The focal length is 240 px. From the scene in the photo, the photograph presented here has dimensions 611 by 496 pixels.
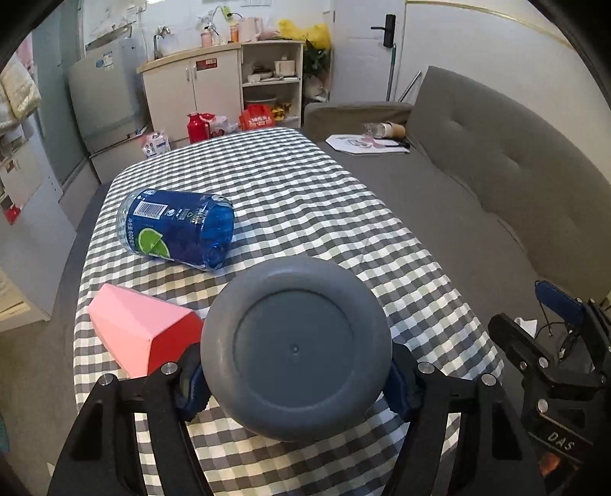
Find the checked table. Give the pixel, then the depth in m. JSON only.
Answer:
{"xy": [290, 190], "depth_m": 0.295}

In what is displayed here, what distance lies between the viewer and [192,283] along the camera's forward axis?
8.09 inches

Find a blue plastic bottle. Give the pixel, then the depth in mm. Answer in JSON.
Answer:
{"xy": [176, 228], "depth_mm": 170}

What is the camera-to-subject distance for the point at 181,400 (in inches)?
2.52

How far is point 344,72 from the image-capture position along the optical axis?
1.429 metres

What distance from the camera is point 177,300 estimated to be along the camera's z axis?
19.4cm

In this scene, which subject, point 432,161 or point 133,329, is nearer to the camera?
point 133,329

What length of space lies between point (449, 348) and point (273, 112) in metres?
1.966

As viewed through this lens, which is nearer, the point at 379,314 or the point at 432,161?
the point at 379,314

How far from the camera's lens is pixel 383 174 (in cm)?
74.2

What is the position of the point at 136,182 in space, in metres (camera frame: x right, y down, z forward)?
(-0.282, -0.139, 0.327)

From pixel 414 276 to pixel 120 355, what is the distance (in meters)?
0.253

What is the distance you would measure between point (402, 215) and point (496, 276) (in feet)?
1.102

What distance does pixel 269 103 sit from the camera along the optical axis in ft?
5.226

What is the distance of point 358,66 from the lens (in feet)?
4.087

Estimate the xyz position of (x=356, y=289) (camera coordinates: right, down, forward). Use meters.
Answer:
(0.022, 0.010, 0.085)

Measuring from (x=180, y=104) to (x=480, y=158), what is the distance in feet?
6.036

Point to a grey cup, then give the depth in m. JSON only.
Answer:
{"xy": [296, 349], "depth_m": 0.077}

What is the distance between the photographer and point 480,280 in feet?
1.551
